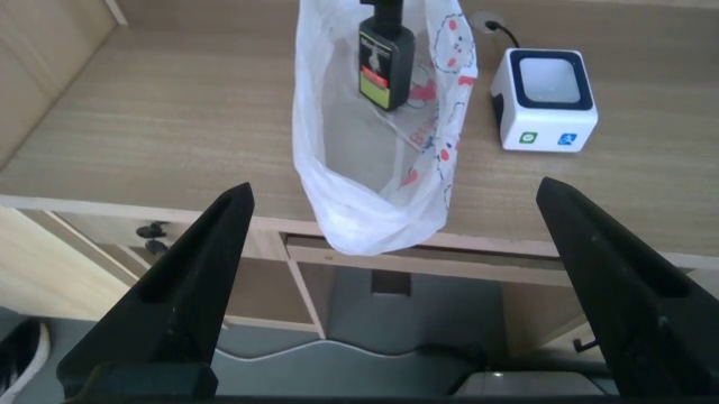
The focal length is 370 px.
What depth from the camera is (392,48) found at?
40.2 cm

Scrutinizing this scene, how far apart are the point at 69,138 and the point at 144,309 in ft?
1.640

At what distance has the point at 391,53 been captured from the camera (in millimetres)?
406

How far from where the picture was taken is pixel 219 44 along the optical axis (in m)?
0.559

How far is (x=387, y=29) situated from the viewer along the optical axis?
1.311 ft

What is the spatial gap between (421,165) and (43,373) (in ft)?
3.998

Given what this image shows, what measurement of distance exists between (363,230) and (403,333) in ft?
2.508

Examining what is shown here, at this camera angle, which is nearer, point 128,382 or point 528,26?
point 128,382

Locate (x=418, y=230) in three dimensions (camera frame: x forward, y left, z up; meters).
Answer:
(0.355, -0.058, -0.018)

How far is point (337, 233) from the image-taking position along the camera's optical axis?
34.1 cm

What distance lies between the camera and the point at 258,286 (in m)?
0.964

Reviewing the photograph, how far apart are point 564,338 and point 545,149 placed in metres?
0.476

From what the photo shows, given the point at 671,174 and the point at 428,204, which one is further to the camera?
the point at 671,174

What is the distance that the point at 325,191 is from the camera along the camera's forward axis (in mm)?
319

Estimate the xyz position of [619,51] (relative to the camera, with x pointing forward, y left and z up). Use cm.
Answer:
(55.9, -39.8, 24.5)

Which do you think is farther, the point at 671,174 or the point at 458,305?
the point at 458,305

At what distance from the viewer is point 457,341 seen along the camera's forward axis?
1004mm

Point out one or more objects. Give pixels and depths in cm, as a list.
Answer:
- bag (376,146): 44.6 cm
